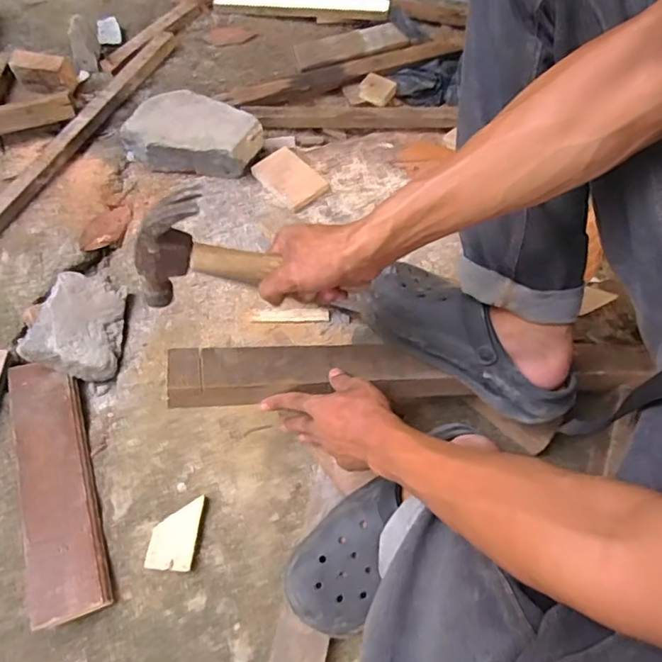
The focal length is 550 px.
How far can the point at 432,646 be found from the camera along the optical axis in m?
0.341

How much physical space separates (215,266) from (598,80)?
1.086 ft

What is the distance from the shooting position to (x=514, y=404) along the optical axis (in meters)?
0.601

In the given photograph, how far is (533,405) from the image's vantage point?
589mm

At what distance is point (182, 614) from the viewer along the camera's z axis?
63.8 cm

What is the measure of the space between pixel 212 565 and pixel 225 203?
0.556 m

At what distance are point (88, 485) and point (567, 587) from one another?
608 mm

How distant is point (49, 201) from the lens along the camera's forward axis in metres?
0.914

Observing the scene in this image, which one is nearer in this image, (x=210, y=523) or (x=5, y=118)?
(x=210, y=523)

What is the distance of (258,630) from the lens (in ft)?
2.080

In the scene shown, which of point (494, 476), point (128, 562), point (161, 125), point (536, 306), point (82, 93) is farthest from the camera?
point (82, 93)

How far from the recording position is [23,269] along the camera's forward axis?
852 mm

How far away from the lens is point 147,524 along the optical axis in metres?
0.681

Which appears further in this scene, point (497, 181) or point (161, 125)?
point (161, 125)

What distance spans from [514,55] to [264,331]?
475 mm

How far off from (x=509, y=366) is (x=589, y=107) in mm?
290

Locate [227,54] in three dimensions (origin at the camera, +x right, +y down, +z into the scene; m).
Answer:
(-0.206, -0.547, 1.084)

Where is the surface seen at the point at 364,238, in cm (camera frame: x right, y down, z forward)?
(2.8, -7.8, 45.9)

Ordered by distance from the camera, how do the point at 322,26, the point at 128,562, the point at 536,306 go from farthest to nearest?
the point at 322,26
the point at 128,562
the point at 536,306

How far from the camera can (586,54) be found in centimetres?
36.9

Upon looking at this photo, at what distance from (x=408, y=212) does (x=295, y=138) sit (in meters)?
0.606

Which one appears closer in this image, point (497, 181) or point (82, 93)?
point (497, 181)

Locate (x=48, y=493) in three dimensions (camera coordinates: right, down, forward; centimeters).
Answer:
(-35.2, 20.3, 68.3)
